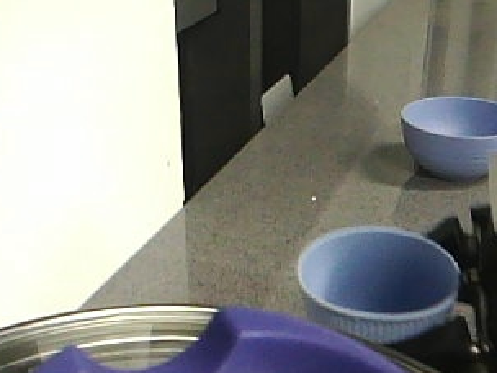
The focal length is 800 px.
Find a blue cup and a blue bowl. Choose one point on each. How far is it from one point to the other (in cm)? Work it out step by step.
Blue cup: pixel (380, 283), depth ≈ 48.4 cm
Blue bowl: pixel (435, 136), depth ≈ 92.4 cm
Difference across the image ≈ 18.8 cm
Depth difference = 92.4 - 48.4 = 44.0 cm
Distance = √(difference across the image² + depth difference²) = √(18.8² + 44.0²) = 47.8 cm
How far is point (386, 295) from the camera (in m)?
0.487
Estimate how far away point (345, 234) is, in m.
0.481
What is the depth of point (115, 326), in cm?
20.5
